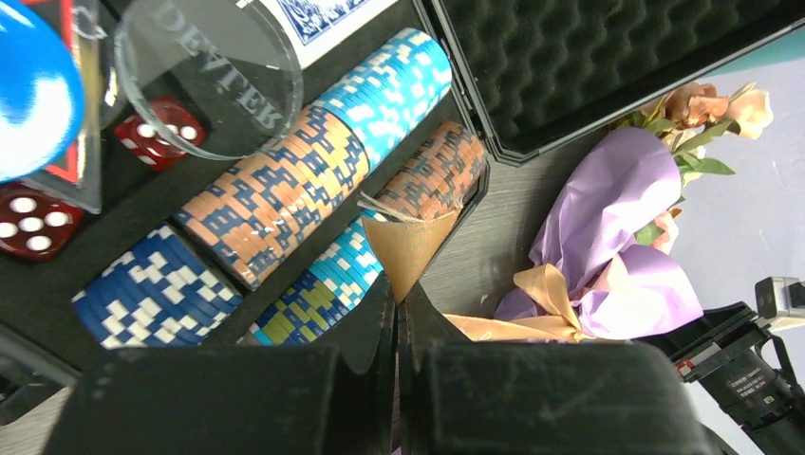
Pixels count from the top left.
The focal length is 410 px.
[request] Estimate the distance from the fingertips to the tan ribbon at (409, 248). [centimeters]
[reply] 4.5 centimeters
